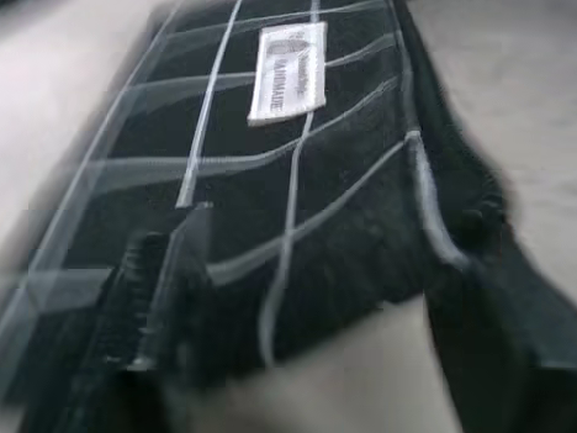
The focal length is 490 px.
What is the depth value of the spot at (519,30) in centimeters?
20.9
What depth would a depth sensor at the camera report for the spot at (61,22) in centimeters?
30.1
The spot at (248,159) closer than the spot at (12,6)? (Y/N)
Y
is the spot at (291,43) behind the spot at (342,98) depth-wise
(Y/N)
Y
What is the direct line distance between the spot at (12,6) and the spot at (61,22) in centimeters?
3.2
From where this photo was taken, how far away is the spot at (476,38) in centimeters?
20.9
